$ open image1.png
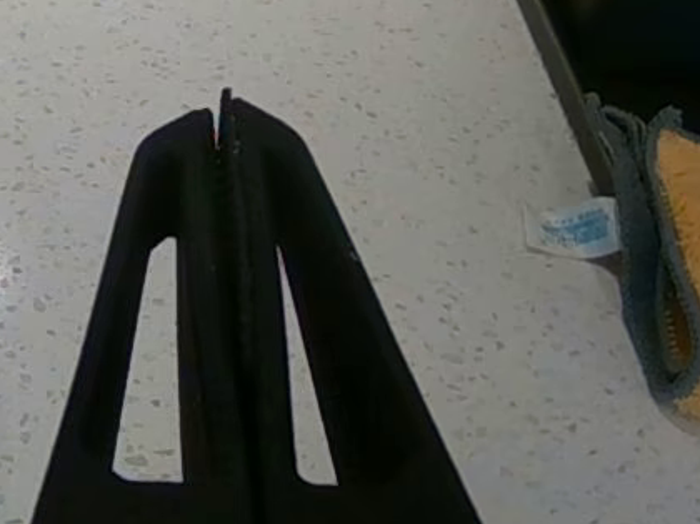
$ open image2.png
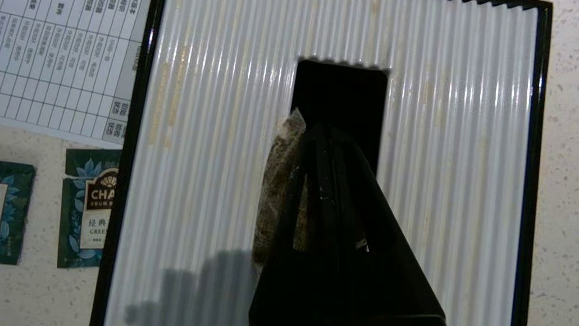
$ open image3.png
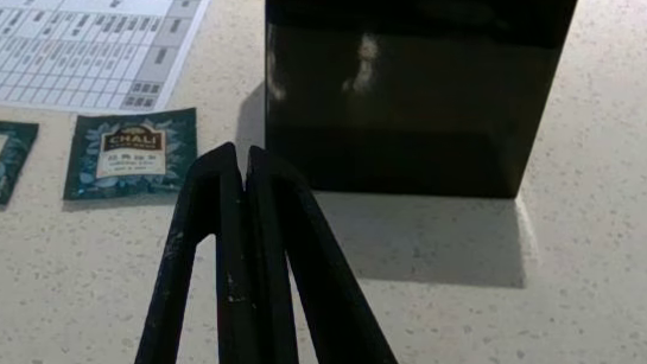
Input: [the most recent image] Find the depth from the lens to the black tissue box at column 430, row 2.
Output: approx. 35.4 cm
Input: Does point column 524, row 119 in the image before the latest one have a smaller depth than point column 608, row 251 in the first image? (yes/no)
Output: yes
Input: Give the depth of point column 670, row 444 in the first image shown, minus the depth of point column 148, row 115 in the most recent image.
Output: -14.0 cm
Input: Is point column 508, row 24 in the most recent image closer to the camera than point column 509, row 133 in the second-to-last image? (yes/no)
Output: no
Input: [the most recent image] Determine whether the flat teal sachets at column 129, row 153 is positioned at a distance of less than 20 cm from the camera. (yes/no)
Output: no
